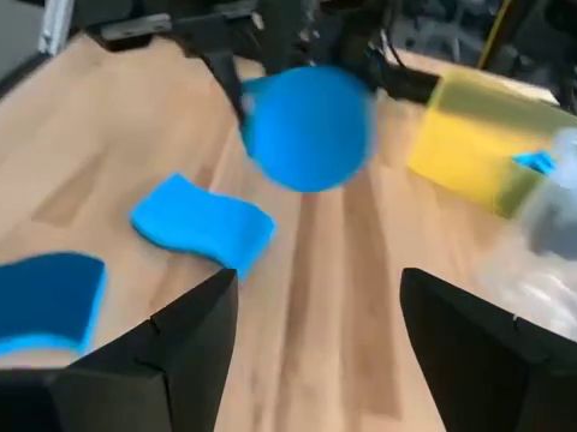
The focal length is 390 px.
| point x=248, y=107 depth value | 9 in |
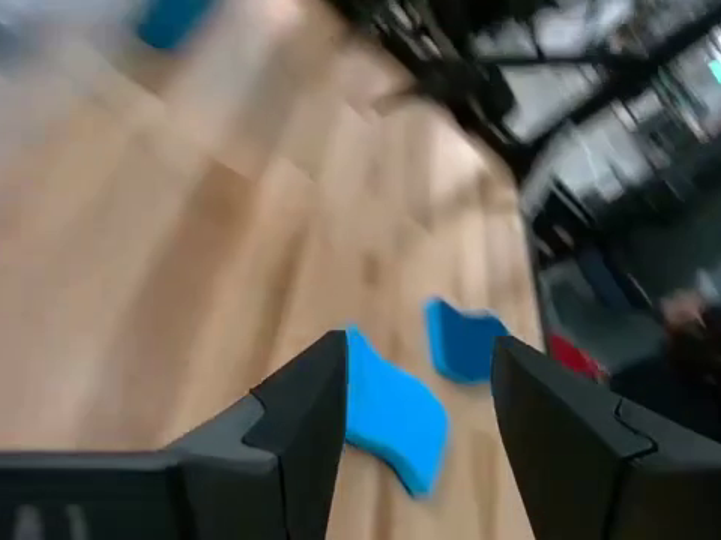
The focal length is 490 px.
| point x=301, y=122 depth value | 17 in |
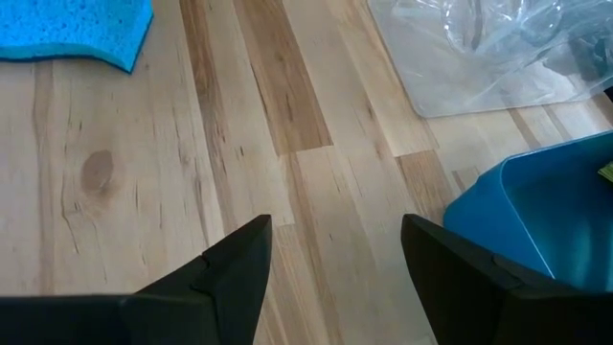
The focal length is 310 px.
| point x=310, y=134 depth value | 9 in |
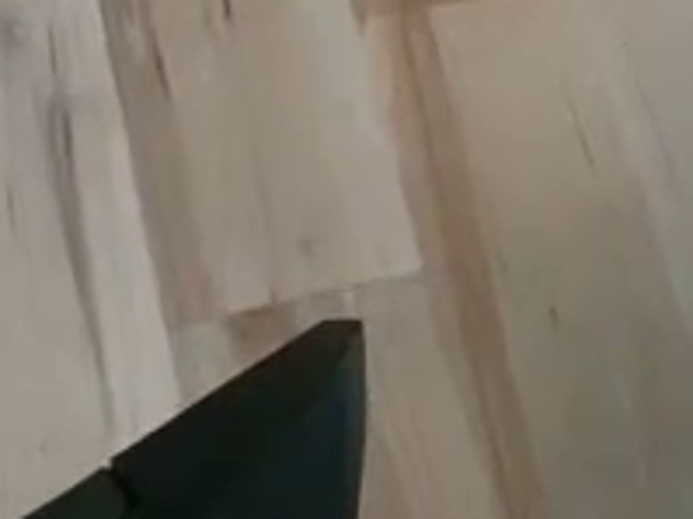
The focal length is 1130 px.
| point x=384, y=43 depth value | 8 in |
